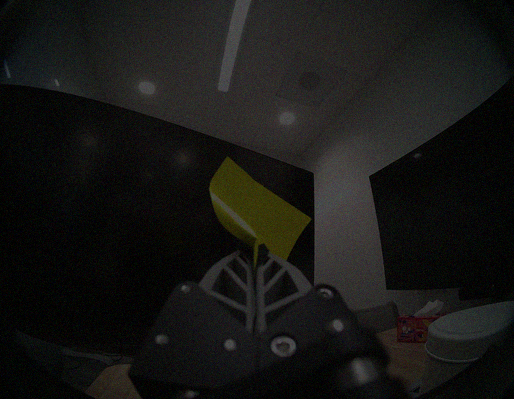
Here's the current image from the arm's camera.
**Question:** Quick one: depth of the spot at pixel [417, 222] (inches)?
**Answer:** 46.6 inches

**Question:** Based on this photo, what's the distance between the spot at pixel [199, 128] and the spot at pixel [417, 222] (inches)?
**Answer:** 111.2 inches

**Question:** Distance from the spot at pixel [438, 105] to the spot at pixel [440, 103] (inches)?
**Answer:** 1.1 inches

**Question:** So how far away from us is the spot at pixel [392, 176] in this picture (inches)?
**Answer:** 56.4 inches

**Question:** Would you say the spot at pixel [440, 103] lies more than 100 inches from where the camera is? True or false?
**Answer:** false

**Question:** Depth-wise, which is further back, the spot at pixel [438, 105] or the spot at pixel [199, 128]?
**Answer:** the spot at pixel [199, 128]

